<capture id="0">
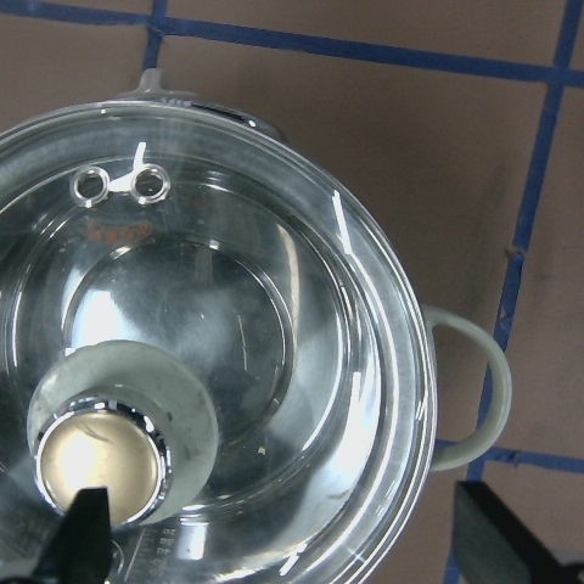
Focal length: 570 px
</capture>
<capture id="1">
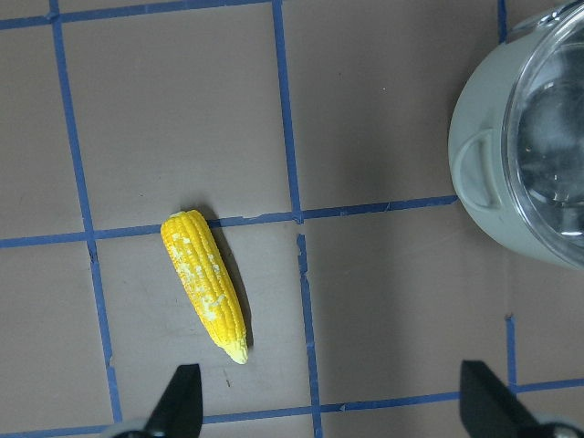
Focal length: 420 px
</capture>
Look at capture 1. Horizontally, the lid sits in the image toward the right.
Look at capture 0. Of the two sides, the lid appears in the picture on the left.
